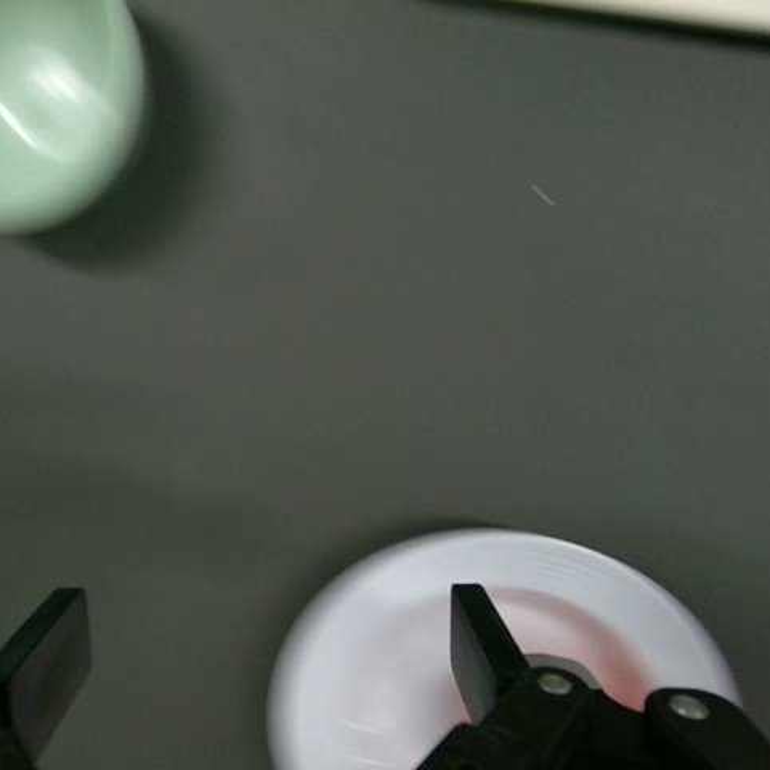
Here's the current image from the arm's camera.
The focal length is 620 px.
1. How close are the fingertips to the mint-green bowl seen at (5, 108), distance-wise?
About 30 centimeters.
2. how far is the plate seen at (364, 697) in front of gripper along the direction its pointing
Still 15 centimeters.
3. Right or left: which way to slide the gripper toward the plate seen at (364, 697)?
Pretty sure it's right.
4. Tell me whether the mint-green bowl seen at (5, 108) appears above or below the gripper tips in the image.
The mint-green bowl seen at (5, 108) appears above the gripper tips in the image.
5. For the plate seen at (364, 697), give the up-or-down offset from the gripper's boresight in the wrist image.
I'd say 11 centimeters down.
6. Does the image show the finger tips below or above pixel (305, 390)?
The finger tips appear below pixel (305, 390) in the image.
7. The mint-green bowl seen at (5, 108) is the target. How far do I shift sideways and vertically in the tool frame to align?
It's 15 centimeters left and 20 centimeters up.
